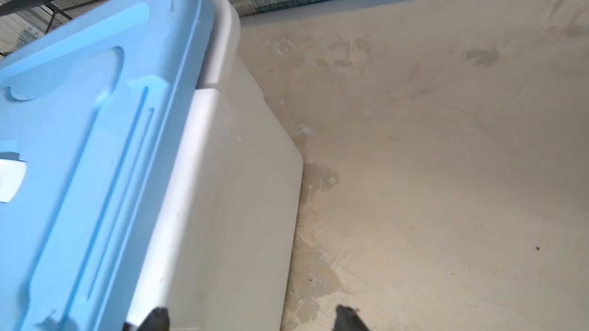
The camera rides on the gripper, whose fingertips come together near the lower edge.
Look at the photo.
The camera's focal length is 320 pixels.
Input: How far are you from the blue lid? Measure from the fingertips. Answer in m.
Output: 0.139
